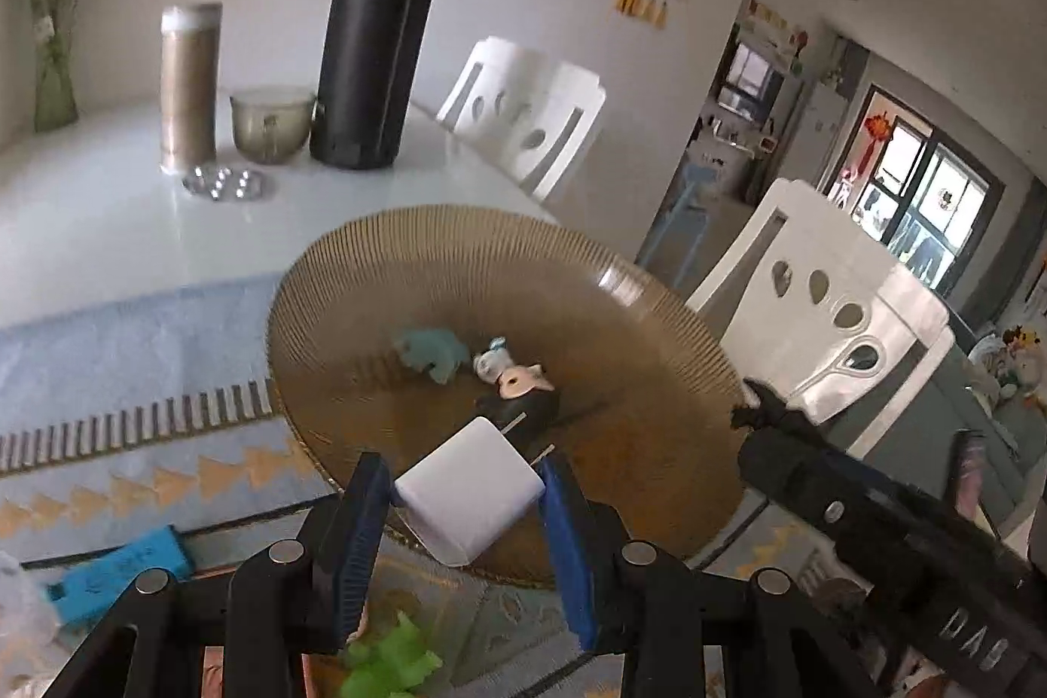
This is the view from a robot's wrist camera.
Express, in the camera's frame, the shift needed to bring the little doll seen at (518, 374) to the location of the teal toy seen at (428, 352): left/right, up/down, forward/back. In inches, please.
left 2.1, up 0.5 and forward 0.8
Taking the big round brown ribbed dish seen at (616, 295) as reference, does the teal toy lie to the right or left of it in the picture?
left
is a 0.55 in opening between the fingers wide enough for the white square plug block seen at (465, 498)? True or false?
False
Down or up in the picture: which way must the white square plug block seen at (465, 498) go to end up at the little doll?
up
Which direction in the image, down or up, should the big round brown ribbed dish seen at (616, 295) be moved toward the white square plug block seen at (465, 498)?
down
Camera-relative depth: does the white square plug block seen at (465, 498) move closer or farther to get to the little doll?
farther
